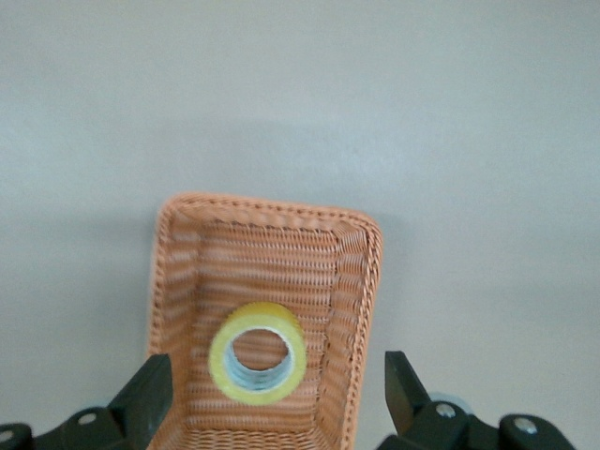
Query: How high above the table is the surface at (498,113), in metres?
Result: 0.000
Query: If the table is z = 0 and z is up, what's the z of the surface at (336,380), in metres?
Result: 0.028
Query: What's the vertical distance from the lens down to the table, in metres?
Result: 0.442
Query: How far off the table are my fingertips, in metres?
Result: 0.286
